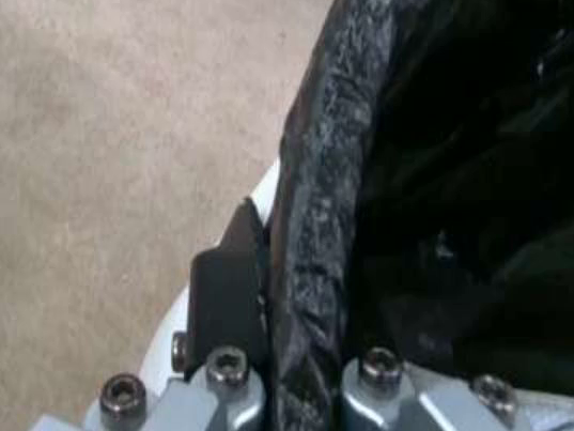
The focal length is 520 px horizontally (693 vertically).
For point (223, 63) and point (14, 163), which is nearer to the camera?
point (14, 163)

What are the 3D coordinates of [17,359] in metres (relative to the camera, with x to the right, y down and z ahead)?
(-0.297, 0.119, 0.540)

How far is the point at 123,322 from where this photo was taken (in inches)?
24.93

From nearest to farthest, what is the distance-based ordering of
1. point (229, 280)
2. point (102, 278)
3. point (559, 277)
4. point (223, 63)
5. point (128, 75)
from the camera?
1. point (229, 280)
2. point (559, 277)
3. point (102, 278)
4. point (128, 75)
5. point (223, 63)

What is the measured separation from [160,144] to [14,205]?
0.856 feet

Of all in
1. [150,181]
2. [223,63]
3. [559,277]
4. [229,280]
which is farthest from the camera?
[223,63]

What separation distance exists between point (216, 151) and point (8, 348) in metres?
0.454

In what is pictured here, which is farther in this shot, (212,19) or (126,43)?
(212,19)

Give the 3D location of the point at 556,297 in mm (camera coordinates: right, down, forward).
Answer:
(97, 23, 202)

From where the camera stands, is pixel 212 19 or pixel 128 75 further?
pixel 212 19

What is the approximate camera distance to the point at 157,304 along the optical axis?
672 millimetres

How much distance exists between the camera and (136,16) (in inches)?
40.22

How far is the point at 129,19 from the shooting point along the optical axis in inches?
39.66

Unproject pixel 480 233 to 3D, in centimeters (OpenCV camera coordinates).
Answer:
(7.5, 0.6, 21.6)

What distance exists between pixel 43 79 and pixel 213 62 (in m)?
0.362

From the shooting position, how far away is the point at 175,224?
768 mm

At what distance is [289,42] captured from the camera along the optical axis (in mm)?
1269

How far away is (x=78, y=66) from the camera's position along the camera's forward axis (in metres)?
0.858

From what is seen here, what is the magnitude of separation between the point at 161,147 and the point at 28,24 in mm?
288

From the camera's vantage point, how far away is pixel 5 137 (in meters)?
0.702

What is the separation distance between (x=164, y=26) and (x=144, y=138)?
0.937 ft

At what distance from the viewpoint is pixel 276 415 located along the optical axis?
0.287 ft

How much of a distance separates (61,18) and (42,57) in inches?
4.27
